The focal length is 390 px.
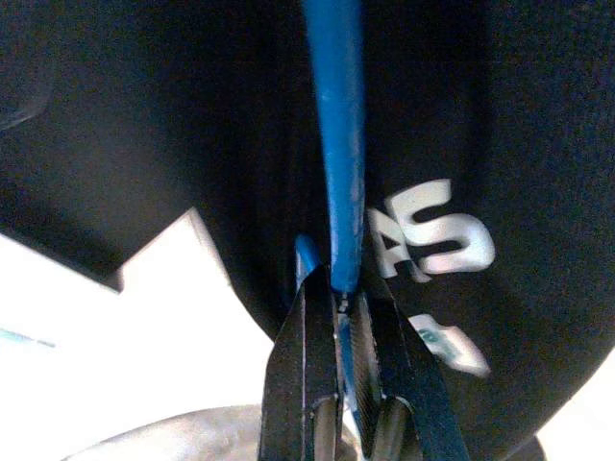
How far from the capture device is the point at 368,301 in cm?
8.2

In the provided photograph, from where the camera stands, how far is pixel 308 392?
0.067 metres

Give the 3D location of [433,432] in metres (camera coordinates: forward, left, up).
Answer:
(0.061, -0.020, -0.033)

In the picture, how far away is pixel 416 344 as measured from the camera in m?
0.071

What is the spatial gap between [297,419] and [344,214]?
0.120 ft

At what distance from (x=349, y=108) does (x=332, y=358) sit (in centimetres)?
4.4

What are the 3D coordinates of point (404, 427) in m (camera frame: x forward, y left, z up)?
(0.066, -0.016, -0.035)

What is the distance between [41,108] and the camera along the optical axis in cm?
14.0

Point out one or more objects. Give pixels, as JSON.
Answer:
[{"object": "blue hanger", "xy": [332, 144]}]

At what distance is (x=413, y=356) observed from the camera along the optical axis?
0.069 m

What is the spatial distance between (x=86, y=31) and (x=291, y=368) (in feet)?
0.368

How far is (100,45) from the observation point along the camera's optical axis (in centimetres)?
11.5

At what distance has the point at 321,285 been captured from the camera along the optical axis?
8.5cm

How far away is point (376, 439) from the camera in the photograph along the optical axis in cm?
6.7

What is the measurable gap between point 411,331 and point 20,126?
0.157 m
